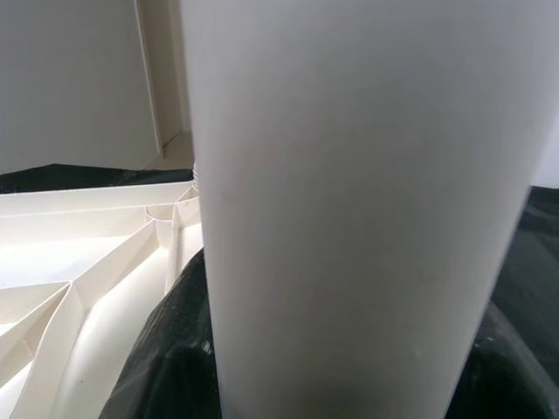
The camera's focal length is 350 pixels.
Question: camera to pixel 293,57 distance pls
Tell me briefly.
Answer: I'd say 45 mm.

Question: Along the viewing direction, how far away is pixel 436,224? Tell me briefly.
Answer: I'd estimate 51 mm.

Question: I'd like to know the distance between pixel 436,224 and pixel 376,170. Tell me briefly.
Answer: The distance is about 13 mm.

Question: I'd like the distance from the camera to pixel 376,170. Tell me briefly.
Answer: 48 mm.

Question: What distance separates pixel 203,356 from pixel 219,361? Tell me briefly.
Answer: It comes to 3 mm.

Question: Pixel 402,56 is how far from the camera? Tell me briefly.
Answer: Depth: 43 mm.

